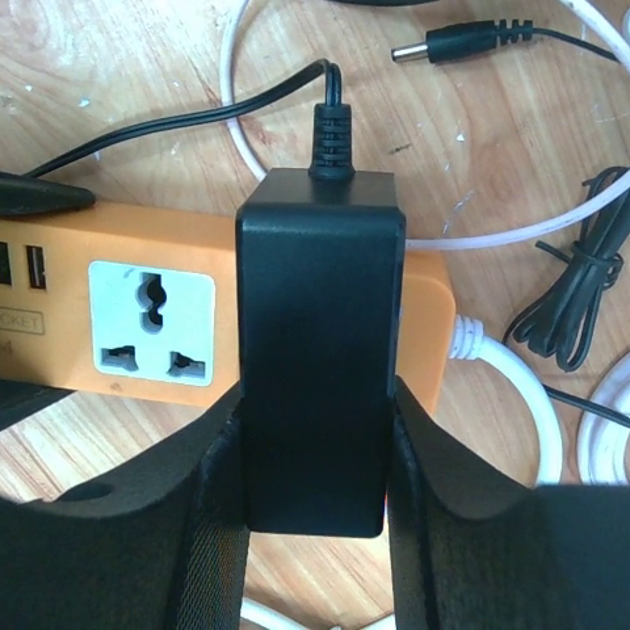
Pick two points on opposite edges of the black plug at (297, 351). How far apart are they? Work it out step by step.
Physical span ≈ 3.0 cm
Edges: (239, 350), (395, 354)
Apparent span = √((395 − 239)² + (354 − 350)²) = 156 px
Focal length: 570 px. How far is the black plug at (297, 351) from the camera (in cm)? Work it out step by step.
Distance = focal length × physical span ÷ apparent span = 570 × 3.0 ÷ 156 = 11.0 cm
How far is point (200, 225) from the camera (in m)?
0.159
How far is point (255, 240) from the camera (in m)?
0.099
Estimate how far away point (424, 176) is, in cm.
16.5
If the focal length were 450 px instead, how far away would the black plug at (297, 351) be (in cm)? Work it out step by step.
Distance = focal length × physical span ÷ apparent span = 450 × 3.0 ÷ 156 = 8.7 cm
